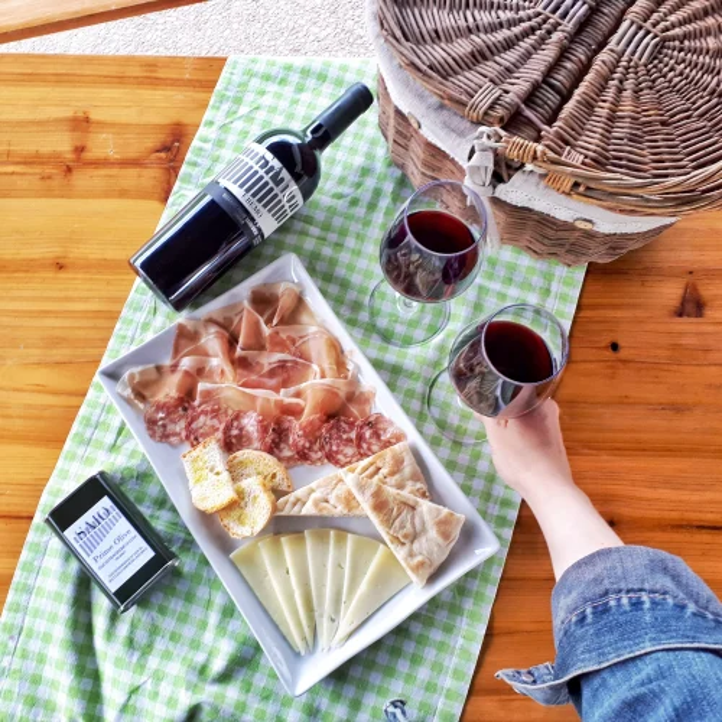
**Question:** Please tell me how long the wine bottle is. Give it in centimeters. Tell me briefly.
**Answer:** My estimate is 29.7 cm.

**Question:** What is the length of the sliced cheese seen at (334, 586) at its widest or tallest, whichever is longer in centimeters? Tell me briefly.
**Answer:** 11.7 cm end to end.

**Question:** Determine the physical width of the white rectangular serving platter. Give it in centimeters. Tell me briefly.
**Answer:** About 26.7 cm, judging by the image.

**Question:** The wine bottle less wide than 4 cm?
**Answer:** No.

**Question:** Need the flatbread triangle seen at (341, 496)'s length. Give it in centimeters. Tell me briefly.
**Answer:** About 14.9 cm.

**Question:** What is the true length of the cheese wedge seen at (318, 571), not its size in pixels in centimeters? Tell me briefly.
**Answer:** 11.1 cm, roughly.

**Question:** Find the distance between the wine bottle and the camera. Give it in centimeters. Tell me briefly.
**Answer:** Its depth is about 114.4 cm.

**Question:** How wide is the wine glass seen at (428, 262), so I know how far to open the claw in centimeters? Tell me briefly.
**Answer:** I'd put it at 9.5 cm.

